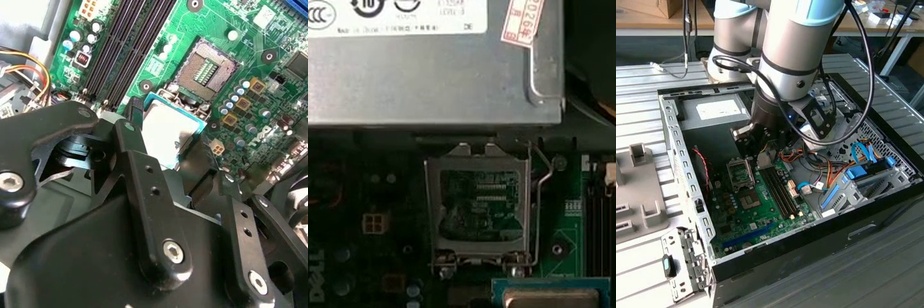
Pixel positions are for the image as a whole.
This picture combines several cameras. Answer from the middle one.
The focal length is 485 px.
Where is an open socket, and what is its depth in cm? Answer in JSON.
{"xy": [478, 207], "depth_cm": 24.4}
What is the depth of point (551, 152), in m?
0.25
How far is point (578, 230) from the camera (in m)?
0.24
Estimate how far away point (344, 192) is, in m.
0.24
